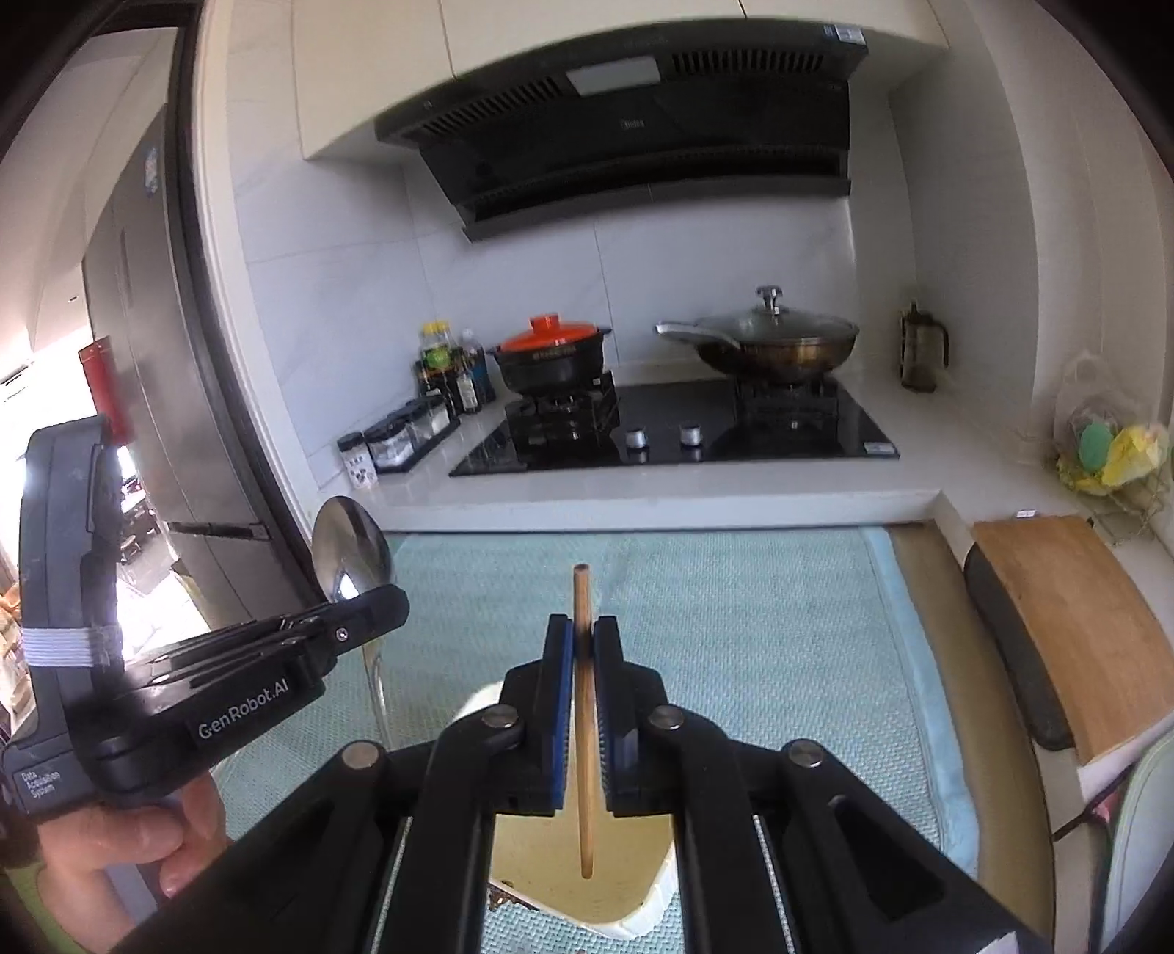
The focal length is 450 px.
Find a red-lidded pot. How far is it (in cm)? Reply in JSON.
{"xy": [551, 353], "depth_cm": 78.2}
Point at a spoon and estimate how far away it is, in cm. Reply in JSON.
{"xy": [351, 547], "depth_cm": 19.5}
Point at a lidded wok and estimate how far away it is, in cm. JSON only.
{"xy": [778, 342], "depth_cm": 60.9}
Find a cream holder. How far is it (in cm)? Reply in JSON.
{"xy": [558, 874], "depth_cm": 25.7}
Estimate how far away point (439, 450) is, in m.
0.930
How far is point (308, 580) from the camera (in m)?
0.839
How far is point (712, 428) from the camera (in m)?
0.756
